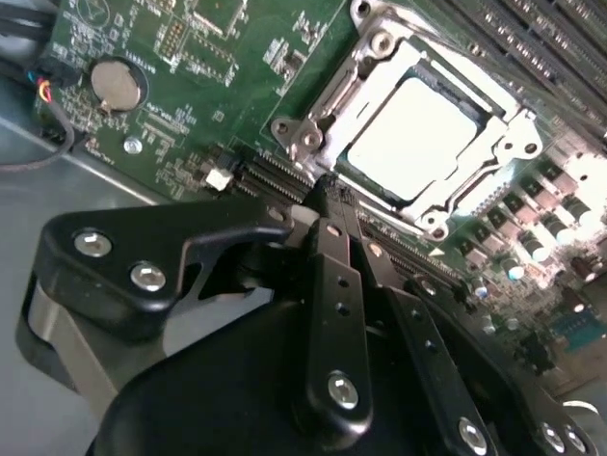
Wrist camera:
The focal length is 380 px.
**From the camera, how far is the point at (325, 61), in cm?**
15.1

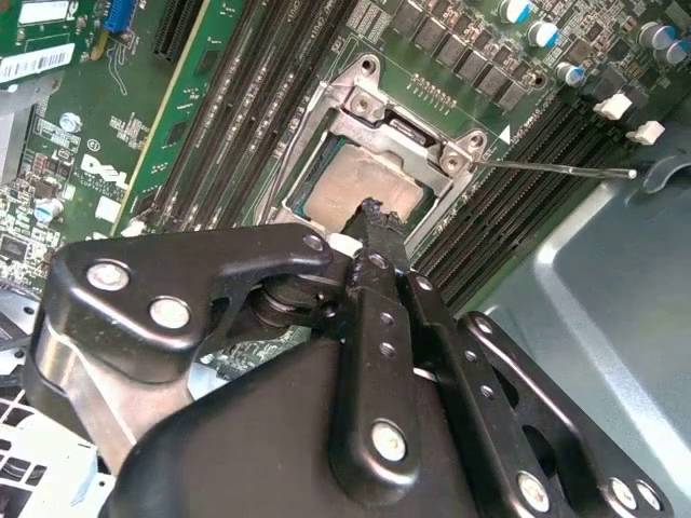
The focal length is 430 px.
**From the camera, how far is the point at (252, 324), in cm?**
10.6

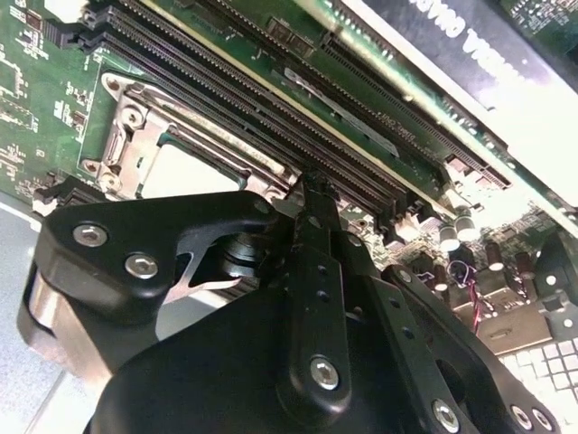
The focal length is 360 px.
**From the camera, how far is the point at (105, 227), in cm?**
7.4

